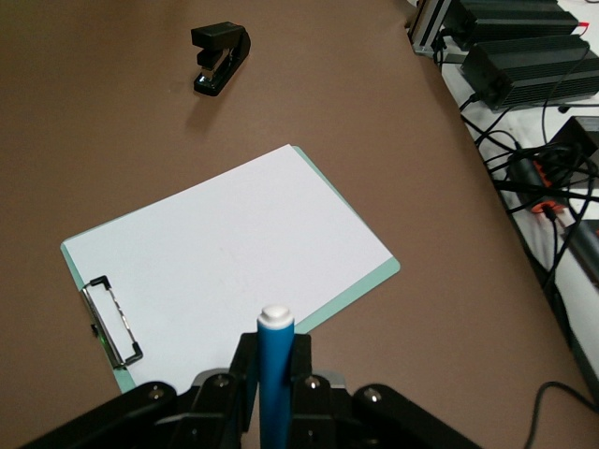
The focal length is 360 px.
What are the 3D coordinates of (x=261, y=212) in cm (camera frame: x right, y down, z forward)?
(-4.8, -1.6, 43.8)

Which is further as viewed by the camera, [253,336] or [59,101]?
[59,101]

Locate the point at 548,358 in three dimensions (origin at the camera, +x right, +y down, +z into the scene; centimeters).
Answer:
(26.7, 14.3, 38.8)

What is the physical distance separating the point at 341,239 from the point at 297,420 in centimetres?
34.3

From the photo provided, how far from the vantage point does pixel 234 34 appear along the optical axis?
20.81 inches

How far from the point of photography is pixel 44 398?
0.307 m

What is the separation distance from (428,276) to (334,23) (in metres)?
0.533

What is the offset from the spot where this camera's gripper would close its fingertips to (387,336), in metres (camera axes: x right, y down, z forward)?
(0.100, 0.055, 0.214)

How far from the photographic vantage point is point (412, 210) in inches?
18.62

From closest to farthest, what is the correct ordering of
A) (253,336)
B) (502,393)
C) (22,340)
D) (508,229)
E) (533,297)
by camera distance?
(253,336), (22,340), (502,393), (533,297), (508,229)

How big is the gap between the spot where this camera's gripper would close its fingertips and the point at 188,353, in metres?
0.209

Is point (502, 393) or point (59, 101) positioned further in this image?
point (59, 101)

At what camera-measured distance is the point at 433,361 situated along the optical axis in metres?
0.369

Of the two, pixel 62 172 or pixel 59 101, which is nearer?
pixel 62 172

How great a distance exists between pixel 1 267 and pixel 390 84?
59.1 cm

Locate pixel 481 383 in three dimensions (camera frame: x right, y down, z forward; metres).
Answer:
(0.182, 0.159, 0.364)

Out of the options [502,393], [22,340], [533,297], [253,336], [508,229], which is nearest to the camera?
[253,336]

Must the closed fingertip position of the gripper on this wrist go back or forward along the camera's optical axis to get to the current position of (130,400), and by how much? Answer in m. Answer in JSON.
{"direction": "back", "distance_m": 0.056}

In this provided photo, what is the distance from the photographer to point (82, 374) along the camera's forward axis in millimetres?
320

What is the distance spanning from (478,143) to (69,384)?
0.606 m

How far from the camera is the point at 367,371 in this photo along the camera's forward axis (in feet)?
1.166

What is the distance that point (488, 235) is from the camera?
18.40 inches

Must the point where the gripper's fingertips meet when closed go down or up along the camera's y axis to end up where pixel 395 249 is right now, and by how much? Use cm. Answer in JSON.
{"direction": "up", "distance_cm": 3.2}

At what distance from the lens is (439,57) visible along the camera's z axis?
2.257 ft

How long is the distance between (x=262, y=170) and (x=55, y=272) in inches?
10.11

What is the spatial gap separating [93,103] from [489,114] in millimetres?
619

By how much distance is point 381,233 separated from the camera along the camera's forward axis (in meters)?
0.447
